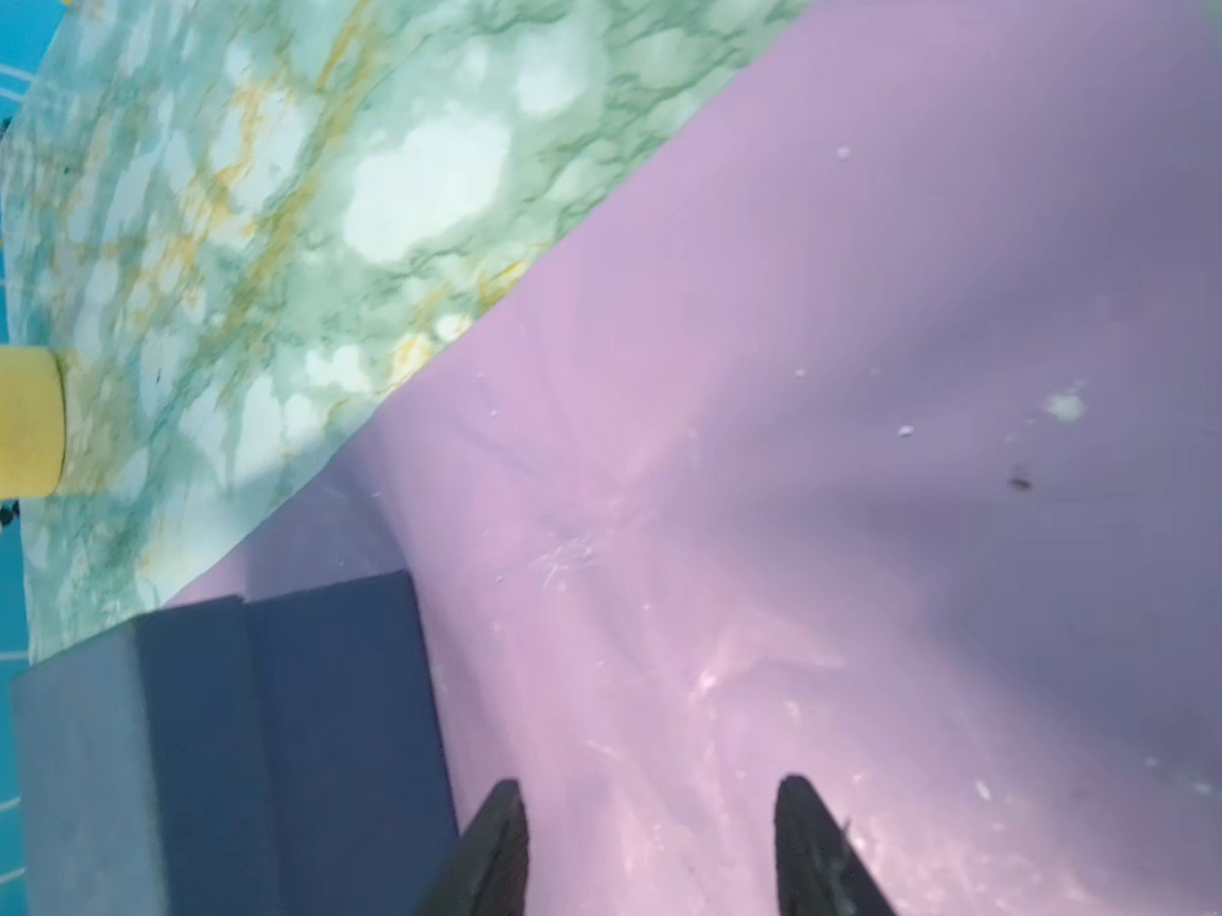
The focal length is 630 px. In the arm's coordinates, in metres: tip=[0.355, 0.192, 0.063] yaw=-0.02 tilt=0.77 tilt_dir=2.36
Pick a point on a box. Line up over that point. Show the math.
Box: at (238, 783)
Spot straight below the gripper: (775, 710)
Error right in the picture ~ -0.111 m
Error up in the picture ~ -0.021 m
Picture right, in the arm's axes = (cos(yaw), sin(yaw)) = (cos(-0.02), sin(-0.02)) = (1.000, -0.020)
Picture up, in the arm's axes = (-sin(yaw), cos(yaw)) = (0.020, 1.000)
Move = error right * picture right + error up * picture up = -0.111 * (1.000, -0.020) + (-0.021) * (0.020, 1.000) = (-0.111, -0.019) m
New position = tip + move = (0.355, 0.192) + (-0.111, -0.019) = (0.244, 0.173) m
Distance to move = sqrt((-0.111)**2 + (-0.019)**2) = 0.113 m
Lined up before moving (within 0.02 m)? 0.113 >= 0.02, so no
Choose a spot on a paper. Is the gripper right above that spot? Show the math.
Paper: at (966, 487)
Spot straight below the gripper: (775, 710)
Error right in the picture ~ 0.038 m
Error up in the picture ~ 0.044 m
Picture right, in the arm's axes = (cos(yaw), sin(yaw)) = (cos(-0.02), sin(-0.02)) = (1.000, -0.020)
Picture up, in the arm's axes = (-sin(yaw), cos(yaw)) = (0.020, 1.000)
Move = error right * picture right + error up * picture up = 0.038 * (1.000, -0.020) + 0.044 * (0.020, 1.000) = (0.039, 0.043) m
New position = tip + move = (0.355, 0.192) + (0.039, 0.043) = (0.394, 0.235) m
Distance to move = sqrt(0.039**2 + 0.043**2) = 0.058 m
Lined up (within 0.02 m)? 0.058 >= 0.02, so no
